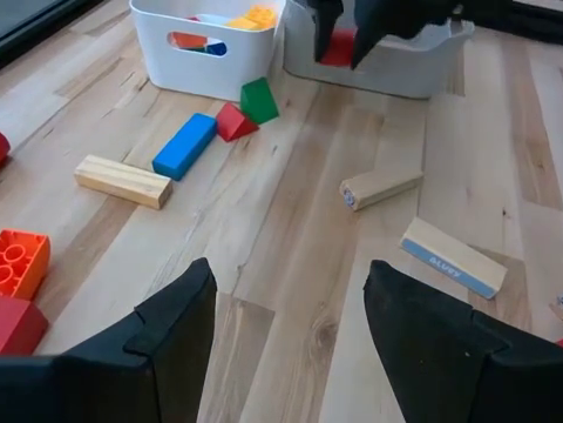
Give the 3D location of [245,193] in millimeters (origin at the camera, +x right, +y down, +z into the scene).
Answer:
(-31, -16, 325)

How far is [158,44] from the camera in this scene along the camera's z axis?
1.173 ft

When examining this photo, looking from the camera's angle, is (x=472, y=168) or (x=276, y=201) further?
(x=472, y=168)

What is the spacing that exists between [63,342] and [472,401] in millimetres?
239

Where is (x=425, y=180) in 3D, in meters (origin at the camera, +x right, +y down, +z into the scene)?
(0.134, -0.029, 0.367)

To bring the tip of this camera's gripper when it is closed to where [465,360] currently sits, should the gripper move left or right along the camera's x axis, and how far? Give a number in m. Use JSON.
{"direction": "right", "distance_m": 0.028}

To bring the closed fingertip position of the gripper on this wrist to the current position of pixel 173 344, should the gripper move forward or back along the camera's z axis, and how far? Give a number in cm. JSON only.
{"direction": "back", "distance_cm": 4.5}

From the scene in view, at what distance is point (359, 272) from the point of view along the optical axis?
0.29 meters

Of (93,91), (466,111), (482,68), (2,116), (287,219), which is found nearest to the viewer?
(287,219)

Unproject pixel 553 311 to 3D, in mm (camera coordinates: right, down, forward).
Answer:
(201, 75, 295)

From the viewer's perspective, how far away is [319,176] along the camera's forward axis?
1.147 feet

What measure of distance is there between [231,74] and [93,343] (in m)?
0.35

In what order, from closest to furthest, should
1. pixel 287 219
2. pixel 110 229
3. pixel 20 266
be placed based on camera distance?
1. pixel 20 266
2. pixel 110 229
3. pixel 287 219

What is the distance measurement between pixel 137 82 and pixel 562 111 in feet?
1.64

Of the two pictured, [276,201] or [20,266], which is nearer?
[20,266]

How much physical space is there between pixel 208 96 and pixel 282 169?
12.7cm

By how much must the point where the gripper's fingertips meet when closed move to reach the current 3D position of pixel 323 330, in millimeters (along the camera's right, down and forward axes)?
(26, 60, 148)

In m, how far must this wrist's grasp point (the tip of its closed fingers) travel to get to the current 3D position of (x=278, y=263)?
0.18

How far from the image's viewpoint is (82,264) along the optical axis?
26.1 centimetres

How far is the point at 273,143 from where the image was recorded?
370mm

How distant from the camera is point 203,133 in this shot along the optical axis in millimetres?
343

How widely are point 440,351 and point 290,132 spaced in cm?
33.1

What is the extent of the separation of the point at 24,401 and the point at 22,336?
0.725ft

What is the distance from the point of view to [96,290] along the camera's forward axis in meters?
0.25

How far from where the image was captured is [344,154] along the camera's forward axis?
374 mm

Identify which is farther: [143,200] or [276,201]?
[276,201]

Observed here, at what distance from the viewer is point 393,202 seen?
34.3 cm
